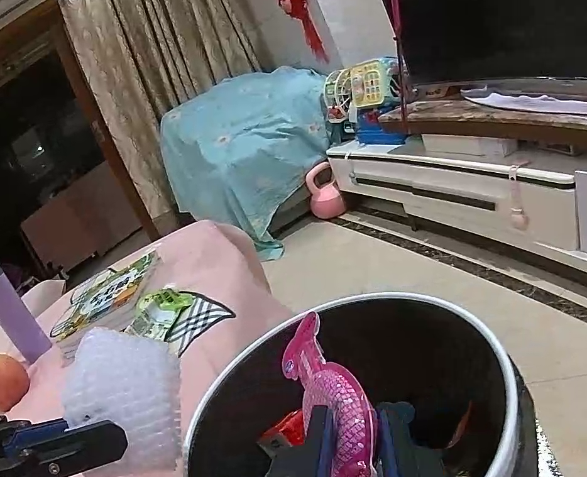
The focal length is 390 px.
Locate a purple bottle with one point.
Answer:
(11,313)

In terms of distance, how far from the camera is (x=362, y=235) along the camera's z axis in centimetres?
156.8

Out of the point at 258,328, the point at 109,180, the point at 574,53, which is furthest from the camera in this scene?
the point at 109,180

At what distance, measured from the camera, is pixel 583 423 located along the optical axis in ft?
1.671

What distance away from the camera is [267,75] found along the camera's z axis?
2.174 m

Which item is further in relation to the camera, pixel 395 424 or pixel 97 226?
pixel 97 226

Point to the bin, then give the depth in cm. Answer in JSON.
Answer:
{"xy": [508, 389], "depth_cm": 15.1}

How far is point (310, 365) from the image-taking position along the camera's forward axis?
15.8 cm

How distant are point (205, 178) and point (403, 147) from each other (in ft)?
3.268

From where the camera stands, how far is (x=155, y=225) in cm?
252.3

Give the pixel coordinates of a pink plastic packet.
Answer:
(338, 420)

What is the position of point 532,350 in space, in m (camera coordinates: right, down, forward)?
(0.536, 0.235, 0.722)

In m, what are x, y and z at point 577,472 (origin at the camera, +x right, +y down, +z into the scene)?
(0.482, 0.383, 0.436)

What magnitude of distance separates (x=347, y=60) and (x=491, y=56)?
893 mm

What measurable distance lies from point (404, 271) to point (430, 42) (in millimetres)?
783

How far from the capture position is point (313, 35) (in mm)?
1784

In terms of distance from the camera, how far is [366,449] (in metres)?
0.099

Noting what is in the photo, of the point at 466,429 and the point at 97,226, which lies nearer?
the point at 466,429

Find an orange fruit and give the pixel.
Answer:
[6,381]

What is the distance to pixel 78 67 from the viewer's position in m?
2.139

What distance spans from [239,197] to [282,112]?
0.451 m
